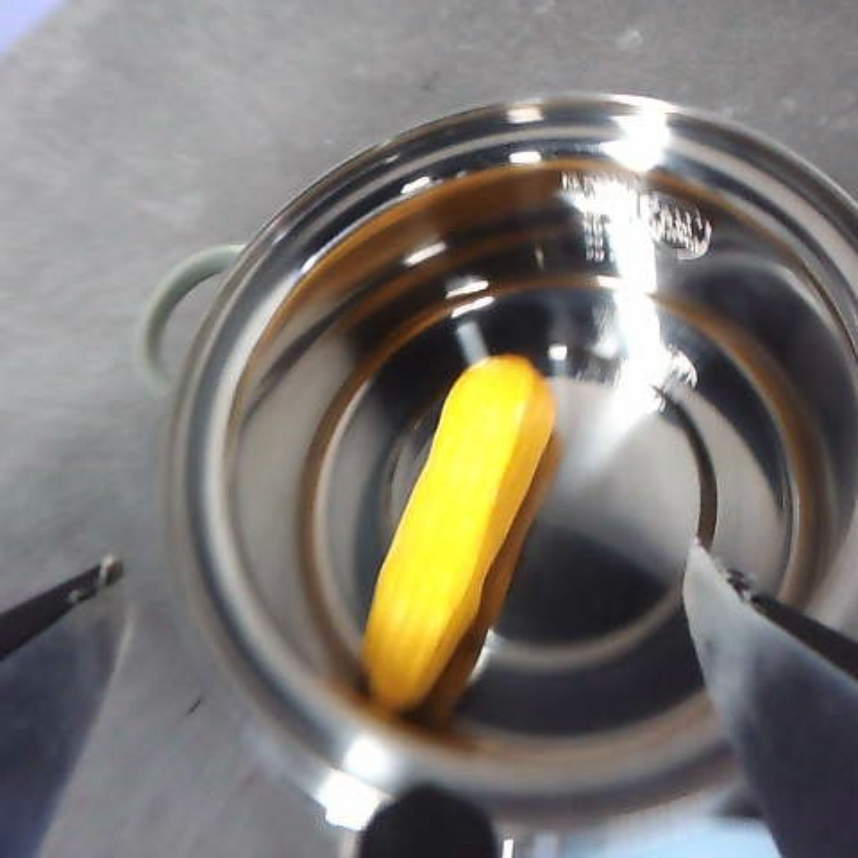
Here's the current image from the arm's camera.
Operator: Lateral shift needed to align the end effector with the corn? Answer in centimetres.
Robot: 1.6 cm to the right
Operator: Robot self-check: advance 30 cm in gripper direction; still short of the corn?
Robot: no
